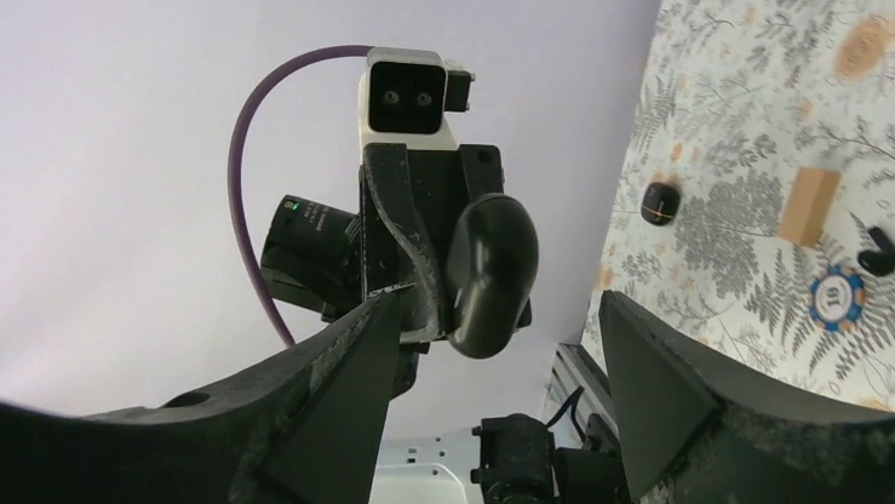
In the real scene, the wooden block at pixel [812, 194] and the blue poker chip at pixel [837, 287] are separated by 6.2 cm, point to point.
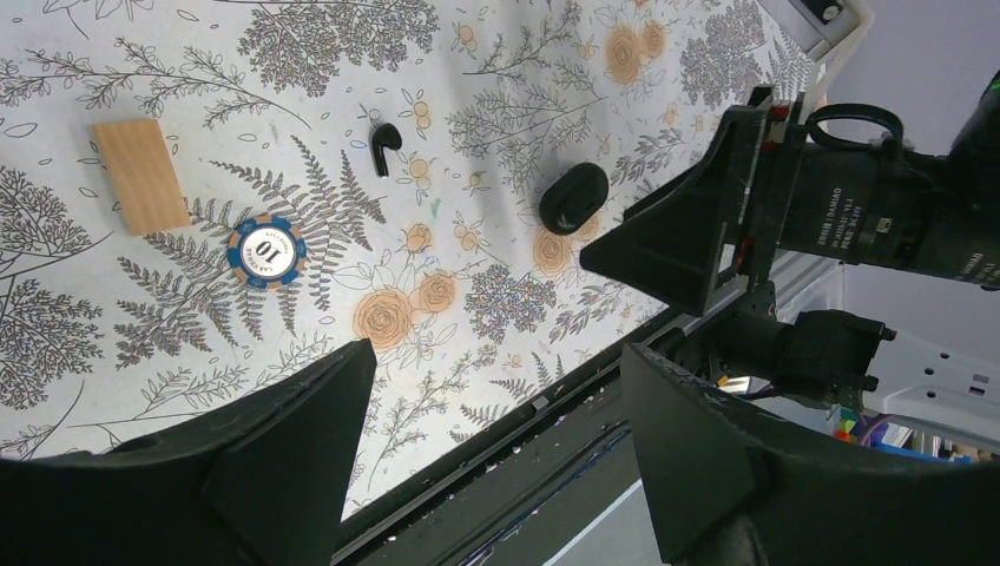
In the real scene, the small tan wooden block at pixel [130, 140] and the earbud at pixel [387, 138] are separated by 12.6 cm, point to point.
